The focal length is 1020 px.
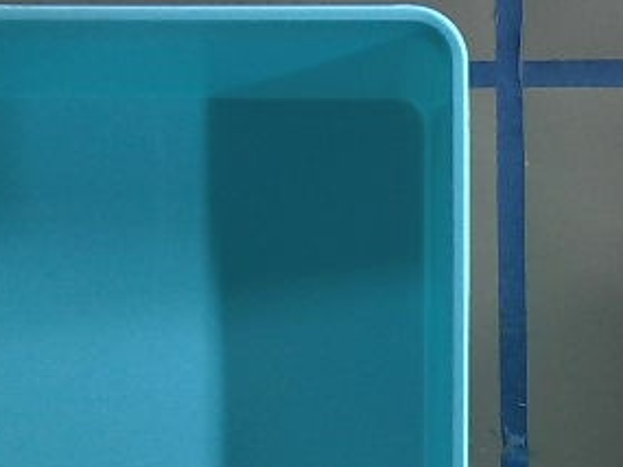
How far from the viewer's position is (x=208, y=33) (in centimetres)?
29.4

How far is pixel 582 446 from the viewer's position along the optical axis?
36.2 cm

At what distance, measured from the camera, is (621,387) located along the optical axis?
0.36 m

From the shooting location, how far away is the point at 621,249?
36.0cm

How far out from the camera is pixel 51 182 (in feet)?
1.25

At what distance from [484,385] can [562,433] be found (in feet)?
0.11

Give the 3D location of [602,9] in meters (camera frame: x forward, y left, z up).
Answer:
(0.361, -0.105, 0.082)

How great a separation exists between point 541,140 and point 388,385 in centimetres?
10.5

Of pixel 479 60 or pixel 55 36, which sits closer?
pixel 55 36

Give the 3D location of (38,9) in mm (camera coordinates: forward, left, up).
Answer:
(280, 70, 59)

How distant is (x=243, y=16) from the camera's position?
275 mm

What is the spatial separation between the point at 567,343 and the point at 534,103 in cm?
8.9

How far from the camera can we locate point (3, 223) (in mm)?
381

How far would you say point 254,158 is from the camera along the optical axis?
37.2 cm

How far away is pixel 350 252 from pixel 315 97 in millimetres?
57

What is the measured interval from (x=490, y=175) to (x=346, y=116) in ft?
0.18

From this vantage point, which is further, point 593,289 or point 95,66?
point 593,289

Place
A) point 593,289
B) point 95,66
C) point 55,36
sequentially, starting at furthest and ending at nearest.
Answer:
point 593,289, point 95,66, point 55,36

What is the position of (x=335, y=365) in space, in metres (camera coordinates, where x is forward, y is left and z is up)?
(0.369, -0.009, -0.048)

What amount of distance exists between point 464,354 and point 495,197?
4.37 inches

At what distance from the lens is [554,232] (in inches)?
14.28

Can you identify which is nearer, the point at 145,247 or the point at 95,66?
the point at 95,66

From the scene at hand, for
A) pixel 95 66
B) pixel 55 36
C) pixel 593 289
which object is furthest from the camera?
pixel 593 289
